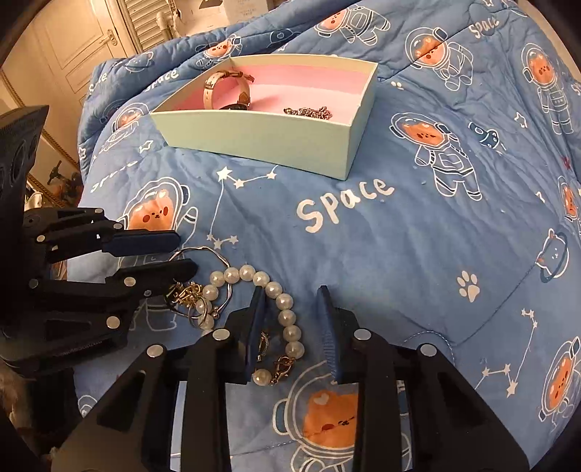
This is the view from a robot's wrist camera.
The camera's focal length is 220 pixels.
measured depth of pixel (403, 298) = 115 mm
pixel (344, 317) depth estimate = 93 mm
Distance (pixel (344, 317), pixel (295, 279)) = 42 mm
